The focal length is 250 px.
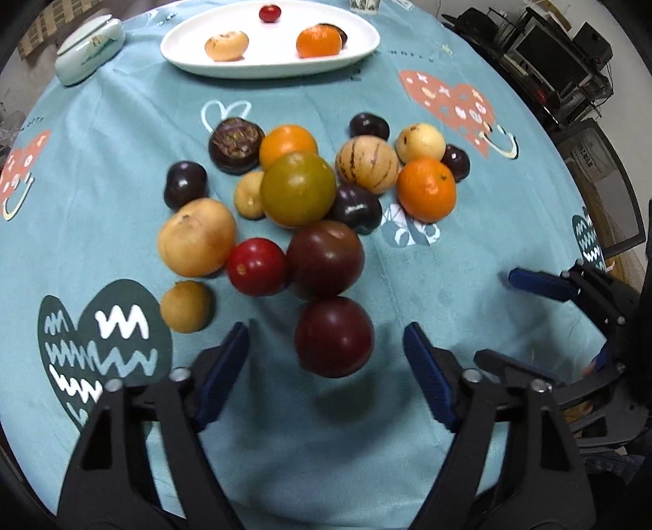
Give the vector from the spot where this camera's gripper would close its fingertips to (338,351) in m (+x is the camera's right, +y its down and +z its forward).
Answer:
(0.005, 0.005, -0.029)

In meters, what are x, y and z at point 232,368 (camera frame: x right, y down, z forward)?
(-0.038, 0.045, 0.090)

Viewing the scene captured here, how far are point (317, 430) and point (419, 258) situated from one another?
12.5 centimetres

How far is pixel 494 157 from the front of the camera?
21.6cm

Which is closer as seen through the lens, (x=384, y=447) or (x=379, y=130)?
(x=384, y=447)

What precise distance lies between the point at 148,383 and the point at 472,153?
32.7cm

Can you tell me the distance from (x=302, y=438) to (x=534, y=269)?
0.799 feet

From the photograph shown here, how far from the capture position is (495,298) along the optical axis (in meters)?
0.163

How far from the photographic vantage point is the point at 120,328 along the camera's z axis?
11.0 cm

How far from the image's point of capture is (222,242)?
0.112 m

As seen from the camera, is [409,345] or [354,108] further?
[354,108]

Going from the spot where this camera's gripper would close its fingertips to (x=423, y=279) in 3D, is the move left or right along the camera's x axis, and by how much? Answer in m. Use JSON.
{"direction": "right", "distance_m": 0.064}

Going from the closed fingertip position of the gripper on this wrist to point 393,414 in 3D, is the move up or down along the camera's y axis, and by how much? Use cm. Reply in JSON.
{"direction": "down", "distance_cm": 5.8}

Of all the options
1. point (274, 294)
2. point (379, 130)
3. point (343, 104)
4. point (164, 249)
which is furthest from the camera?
point (343, 104)

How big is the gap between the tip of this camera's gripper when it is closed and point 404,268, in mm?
63

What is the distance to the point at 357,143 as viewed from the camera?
0.454 ft

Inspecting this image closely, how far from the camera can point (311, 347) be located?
0.104m

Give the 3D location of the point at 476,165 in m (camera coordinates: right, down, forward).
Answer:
(0.150, -0.092, 0.204)

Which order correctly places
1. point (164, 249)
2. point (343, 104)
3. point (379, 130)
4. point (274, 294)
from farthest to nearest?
point (343, 104) → point (379, 130) → point (274, 294) → point (164, 249)

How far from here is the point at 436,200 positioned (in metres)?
0.145

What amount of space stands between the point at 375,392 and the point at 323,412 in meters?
0.032

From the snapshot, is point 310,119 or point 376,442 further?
point 310,119

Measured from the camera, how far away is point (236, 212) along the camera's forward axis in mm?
146

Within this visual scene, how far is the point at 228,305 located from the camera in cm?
13.0

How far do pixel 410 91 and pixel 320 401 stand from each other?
11.45 inches

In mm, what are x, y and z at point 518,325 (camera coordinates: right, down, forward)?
(162, 56, 160)

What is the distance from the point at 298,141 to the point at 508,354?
218 millimetres
